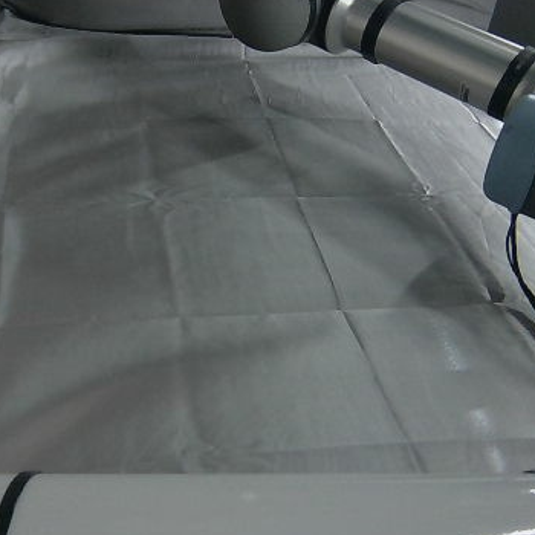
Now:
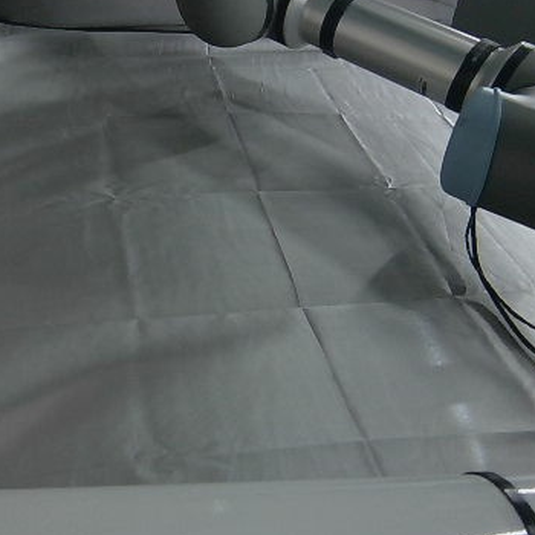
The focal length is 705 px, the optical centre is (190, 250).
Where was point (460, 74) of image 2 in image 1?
[504, 81]
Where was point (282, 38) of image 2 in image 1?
[323, 44]
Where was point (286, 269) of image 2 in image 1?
[326, 272]
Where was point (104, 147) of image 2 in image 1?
[145, 148]
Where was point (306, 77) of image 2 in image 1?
[342, 83]
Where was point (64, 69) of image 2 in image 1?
[105, 71]
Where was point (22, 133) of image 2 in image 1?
[64, 133]
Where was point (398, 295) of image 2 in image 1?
[437, 300]
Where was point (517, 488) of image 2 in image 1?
out of view
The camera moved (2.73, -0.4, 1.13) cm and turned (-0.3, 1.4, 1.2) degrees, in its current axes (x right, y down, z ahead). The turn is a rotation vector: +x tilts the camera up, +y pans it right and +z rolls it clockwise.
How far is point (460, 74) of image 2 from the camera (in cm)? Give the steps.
Same point in image 1: (504, 81)
Lens distortion: small
Without the rotation = (504, 81) rotated by (0.3, -1.4, -1.2) degrees = (480, 73)
Disparity in x = 480 − 460 = 20 px
Pixels from centre = 480 − 190 = 290 px
Depth = (focal length × move right − pixels from centre × move ahead) ÷ disparity = (705 × 2.73 − 290 × 1.13) ÷ 20 = (1924.65 − 327.7) ÷ 20 = 1596.95 ÷ 20 = 79.8 cm
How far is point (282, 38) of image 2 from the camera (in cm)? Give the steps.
Same point in image 1: (323, 44)
Lens distortion: small
Without the rotation = (323, 44) rotated by (0.3, -1.4, -1.2) degrees = (301, 38)
Disparity in x = 301 − 282 = 19 px
Pixels from centre = 301 − 190 = 111 px
Depth = (focal length × move right − pixels from centre × move ahead) ÷ disparity = (705 × 2.73 − 111 × 1.13) ÷ 19 = (1924.65 − 125.43) ÷ 19 = 1799.22 ÷ 19 = 94.7 cm
